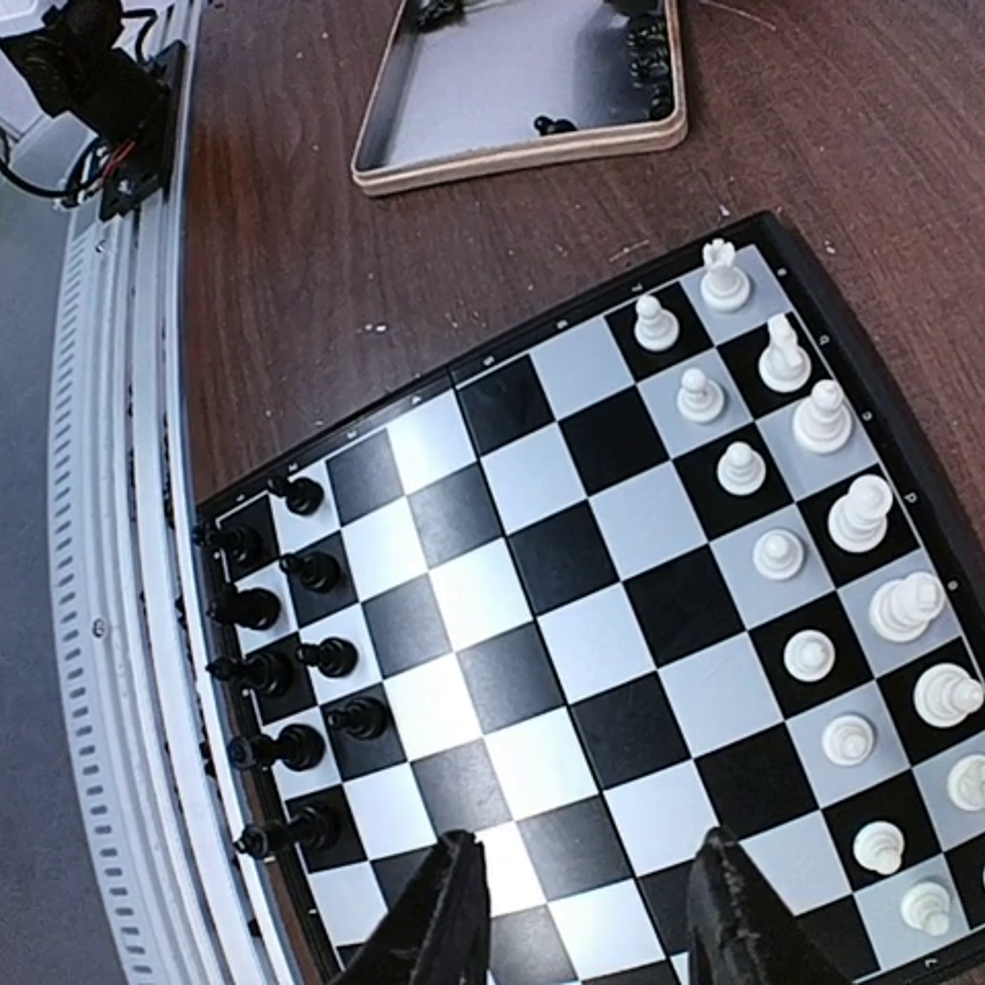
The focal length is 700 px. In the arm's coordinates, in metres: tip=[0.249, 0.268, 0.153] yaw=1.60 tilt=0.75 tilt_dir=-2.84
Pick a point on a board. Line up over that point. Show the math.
Board: pixel (561, 616)
Going straight down, the gripper lands at: (682, 772)
Gap right in the image ≈ -0.038 m
Gap up in the image ≈ 0.053 m
Image right, in the arm's axes = (cos(yaw), sin(yaw)) = (cos(1.60), sin(1.60)) = (-0.029, 1.000)
Image up, in the arm's axes = (-sin(yaw), cos(yaw)) = (-1.000, -0.029)
Move = gap right × image right + gap up × image up = -0.038 × (-0.029, 1.000) + 0.053 × (-1.000, -0.029) = (-0.052, -0.040) m
Target = tip + move = (0.249, 0.268) + (-0.052, -0.040) = (0.197, 0.228) m
Distance to move = √((-0.052)² + (-0.040)²) = 0.066 m
Lined up already (within 0.02 m)? 0.066 ≥ 0.02, so no
